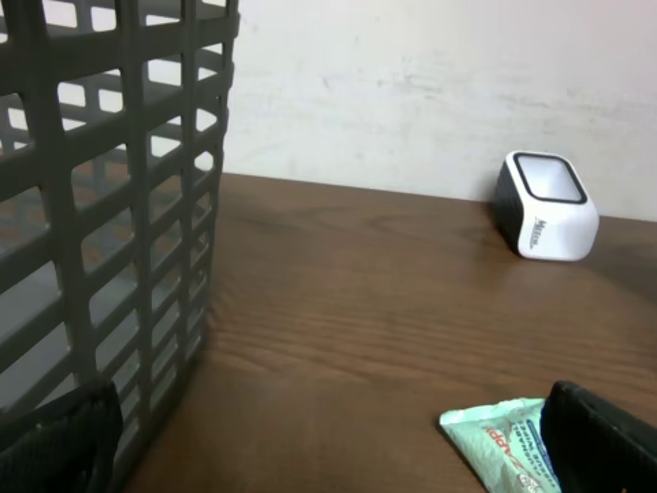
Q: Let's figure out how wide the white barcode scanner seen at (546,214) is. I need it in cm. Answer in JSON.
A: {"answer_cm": 11.9}
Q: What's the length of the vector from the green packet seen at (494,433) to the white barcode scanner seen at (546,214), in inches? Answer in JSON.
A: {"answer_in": 11.0}
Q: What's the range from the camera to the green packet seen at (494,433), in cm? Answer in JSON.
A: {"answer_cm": 26.9}
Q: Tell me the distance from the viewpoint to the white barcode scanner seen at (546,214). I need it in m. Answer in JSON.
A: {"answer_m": 0.468}
